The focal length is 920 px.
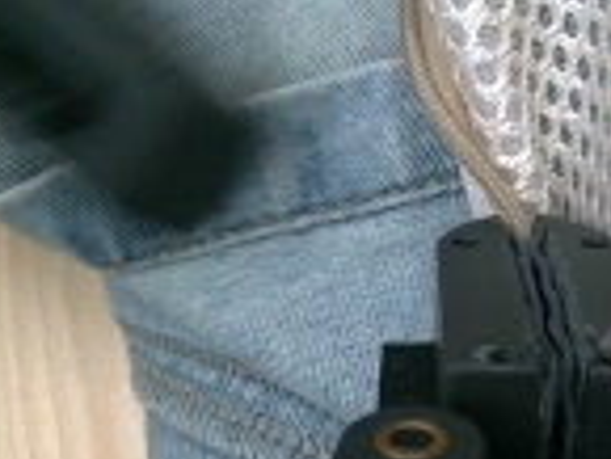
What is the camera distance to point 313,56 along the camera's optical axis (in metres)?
0.152

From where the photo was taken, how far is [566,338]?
84 mm

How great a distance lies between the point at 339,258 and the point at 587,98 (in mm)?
63

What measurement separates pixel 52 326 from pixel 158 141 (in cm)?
11.1

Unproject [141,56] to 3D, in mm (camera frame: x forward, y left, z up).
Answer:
(94, 16, 17)

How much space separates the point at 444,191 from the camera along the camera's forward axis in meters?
0.157

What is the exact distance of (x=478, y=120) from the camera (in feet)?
0.409

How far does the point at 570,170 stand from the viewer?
11.4 centimetres

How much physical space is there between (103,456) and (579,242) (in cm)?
11.3

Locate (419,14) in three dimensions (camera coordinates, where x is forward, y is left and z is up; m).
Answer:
(0.137, -0.018, 0.032)

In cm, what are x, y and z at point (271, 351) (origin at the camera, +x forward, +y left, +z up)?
(15.9, 0.5, -2.1)

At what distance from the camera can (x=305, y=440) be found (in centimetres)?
15.4

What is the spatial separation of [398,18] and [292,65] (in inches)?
0.75

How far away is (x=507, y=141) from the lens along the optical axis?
12.4 cm

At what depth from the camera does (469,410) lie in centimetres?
7.8

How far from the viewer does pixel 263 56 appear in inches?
6.01

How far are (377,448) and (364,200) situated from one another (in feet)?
0.305

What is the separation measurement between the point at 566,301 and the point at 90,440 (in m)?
0.119
